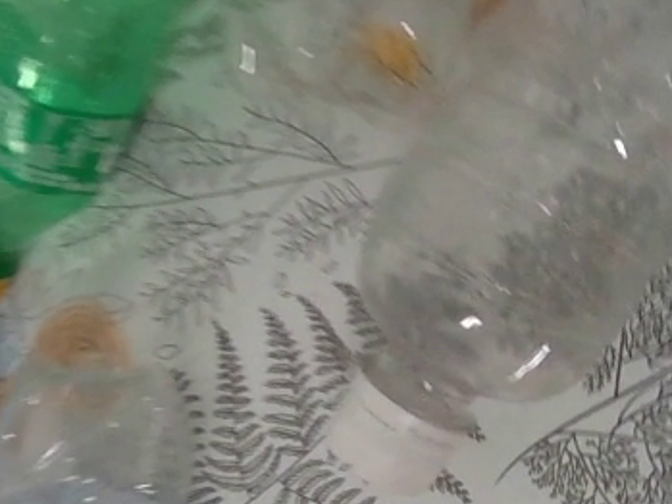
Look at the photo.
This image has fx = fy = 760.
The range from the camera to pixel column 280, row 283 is 234 millimetres.
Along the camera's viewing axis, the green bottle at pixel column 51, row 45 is 210 millimetres out.
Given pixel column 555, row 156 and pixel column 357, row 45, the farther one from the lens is pixel column 357, row 45.
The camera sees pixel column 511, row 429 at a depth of 203 millimetres.
